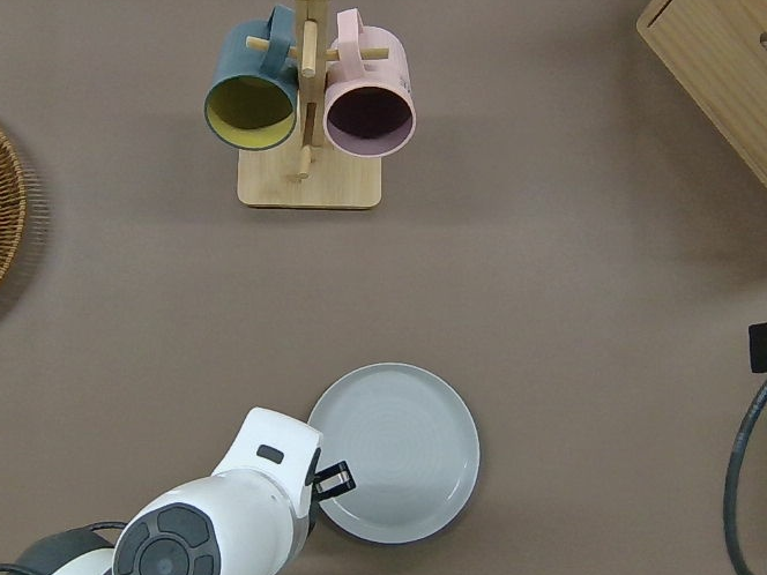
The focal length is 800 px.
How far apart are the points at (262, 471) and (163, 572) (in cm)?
14.9
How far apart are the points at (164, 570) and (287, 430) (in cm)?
17.4
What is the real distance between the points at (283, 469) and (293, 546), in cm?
5.8
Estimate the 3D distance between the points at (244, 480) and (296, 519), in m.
0.05
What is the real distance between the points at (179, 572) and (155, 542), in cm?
2.4
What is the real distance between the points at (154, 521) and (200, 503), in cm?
3.0
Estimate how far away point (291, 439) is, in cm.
63.3
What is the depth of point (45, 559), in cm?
55.4
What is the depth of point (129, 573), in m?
0.49
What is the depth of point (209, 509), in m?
0.51
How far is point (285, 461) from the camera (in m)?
0.63
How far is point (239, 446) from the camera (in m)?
0.64
